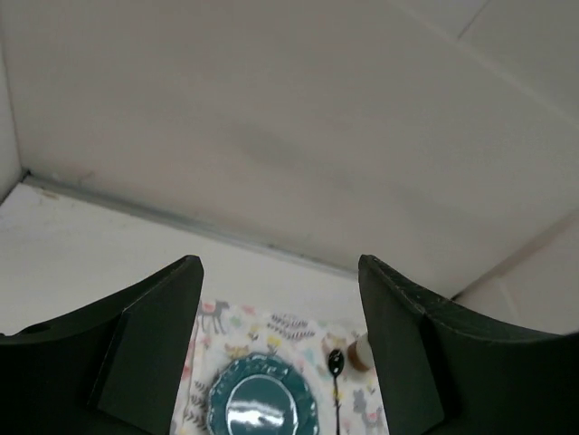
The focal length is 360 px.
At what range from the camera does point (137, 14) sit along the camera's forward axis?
498 mm

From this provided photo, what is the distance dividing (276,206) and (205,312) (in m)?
0.266

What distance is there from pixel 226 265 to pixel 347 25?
20.01 inches

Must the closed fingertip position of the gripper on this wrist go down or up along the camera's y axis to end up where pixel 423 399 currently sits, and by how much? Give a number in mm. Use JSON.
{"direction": "down", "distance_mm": 22}

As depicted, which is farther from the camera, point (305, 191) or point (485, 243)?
point (485, 243)

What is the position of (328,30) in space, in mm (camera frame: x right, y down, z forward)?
(55, -285, 522)

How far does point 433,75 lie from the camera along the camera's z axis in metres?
0.577

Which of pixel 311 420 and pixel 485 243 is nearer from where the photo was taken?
pixel 311 420

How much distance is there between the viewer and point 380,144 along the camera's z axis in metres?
0.672

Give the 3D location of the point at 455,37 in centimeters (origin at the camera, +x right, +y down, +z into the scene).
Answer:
(25.0, -28.2, 53.5)

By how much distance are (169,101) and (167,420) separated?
1.906 ft

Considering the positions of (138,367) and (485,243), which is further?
(485,243)

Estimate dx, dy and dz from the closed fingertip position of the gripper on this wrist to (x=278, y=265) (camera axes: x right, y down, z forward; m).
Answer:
(-0.027, 0.084, 0.685)

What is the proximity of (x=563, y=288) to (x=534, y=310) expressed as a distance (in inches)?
3.37

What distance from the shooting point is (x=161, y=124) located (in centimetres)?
62.7

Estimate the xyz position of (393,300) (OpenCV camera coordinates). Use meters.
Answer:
(0.028, 0.022, 0.098)

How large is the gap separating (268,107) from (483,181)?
0.482m

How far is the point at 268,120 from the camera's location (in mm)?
626

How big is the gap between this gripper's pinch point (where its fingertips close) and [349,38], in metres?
0.490

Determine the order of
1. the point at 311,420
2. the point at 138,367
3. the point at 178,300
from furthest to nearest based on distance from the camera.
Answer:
the point at 311,420
the point at 178,300
the point at 138,367

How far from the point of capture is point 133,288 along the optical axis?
0.340 feet

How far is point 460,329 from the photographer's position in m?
0.070

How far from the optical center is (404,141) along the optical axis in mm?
669

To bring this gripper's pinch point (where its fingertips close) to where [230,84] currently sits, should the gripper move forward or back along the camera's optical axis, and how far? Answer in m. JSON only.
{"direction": "forward", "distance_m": 0.429}

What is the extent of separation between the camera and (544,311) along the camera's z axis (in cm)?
84.9

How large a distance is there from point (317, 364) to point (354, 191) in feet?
1.196

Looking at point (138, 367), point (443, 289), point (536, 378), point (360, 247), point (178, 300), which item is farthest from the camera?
point (443, 289)
